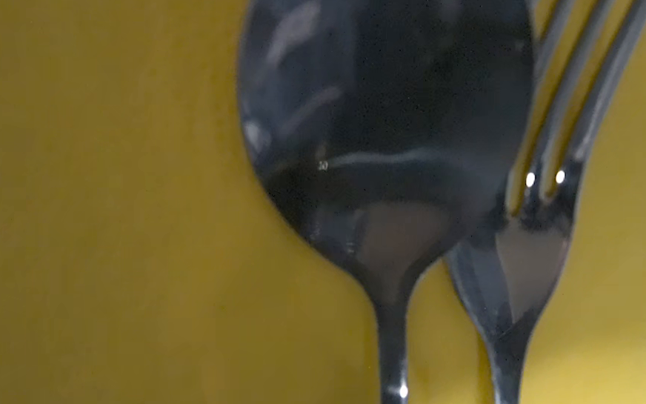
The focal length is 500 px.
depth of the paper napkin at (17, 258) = 6.7 cm
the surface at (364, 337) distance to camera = 7.8 cm
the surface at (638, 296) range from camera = 8.5 cm
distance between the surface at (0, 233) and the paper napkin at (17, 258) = 0.3 cm
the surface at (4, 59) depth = 5.9 cm
